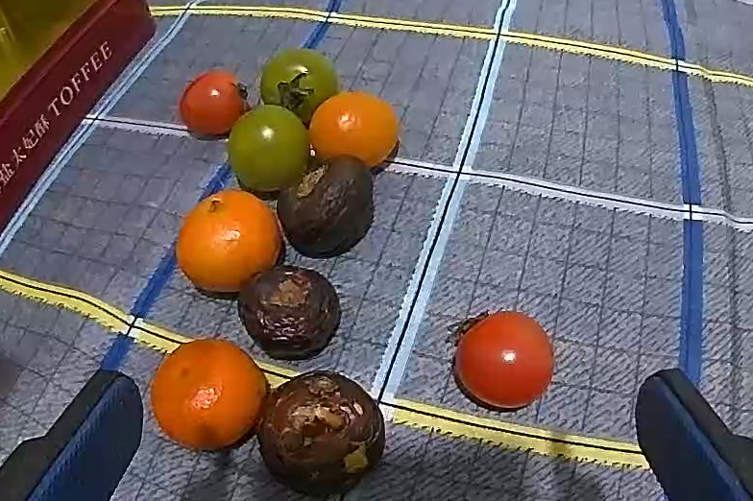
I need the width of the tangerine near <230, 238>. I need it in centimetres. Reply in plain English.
The tangerine near <230, 238>: about 4.0 cm.

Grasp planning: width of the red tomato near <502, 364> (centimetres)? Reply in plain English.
3.0 cm or so.

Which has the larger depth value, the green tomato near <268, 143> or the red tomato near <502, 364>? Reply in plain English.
I'd go with the green tomato.

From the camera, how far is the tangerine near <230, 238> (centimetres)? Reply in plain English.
It's 20.4 cm away.

